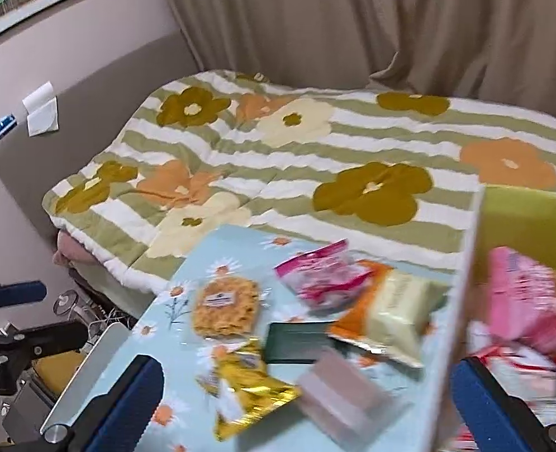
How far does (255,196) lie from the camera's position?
908 mm

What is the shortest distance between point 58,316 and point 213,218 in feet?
3.025

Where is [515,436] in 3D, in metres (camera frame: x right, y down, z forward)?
(0.058, 0.050, 0.057)

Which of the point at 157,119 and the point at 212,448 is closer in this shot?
the point at 212,448

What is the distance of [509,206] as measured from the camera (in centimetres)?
29.0

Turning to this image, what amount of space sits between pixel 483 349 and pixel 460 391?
0.196 metres

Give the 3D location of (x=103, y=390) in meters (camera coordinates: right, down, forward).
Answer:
(-0.234, 0.206, 0.367)

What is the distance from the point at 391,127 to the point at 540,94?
0.662 m

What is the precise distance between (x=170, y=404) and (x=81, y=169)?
1145 mm

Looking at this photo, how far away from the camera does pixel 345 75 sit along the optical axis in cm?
141.1

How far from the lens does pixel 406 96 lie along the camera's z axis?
1.118 m

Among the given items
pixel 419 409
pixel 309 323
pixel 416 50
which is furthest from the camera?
pixel 416 50

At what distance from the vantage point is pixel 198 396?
1.122 ft

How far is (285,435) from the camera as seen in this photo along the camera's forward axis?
0.946 feet

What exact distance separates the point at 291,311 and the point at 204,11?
1617mm

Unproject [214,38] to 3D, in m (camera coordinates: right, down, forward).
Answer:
(-0.337, -0.959, 1.537)

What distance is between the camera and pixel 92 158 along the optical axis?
48.04 inches

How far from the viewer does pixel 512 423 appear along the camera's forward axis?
0.061 m

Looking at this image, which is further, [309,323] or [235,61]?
[235,61]

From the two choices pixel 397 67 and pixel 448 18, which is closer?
pixel 448 18

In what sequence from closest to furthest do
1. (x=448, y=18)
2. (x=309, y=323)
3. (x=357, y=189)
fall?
(x=309, y=323) → (x=357, y=189) → (x=448, y=18)

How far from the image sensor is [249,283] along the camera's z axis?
0.420 meters

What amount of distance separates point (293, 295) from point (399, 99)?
98.0cm
